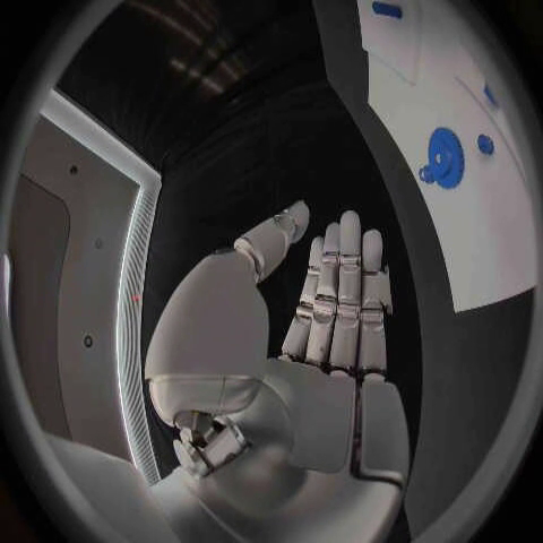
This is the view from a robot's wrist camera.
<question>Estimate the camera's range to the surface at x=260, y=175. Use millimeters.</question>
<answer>Roughly 816 millimeters.</answer>
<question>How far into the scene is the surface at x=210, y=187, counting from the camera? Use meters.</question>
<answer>0.968 meters.</answer>
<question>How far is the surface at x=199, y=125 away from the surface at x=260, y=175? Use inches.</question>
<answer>Approximately 33.8 inches.</answer>
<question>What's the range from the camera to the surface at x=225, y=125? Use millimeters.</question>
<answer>Its depth is about 1044 millimeters.</answer>
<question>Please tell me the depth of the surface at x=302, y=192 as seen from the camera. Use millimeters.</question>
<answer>Its depth is about 704 millimeters.</answer>
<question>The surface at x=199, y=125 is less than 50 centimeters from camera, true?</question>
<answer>No.</answer>
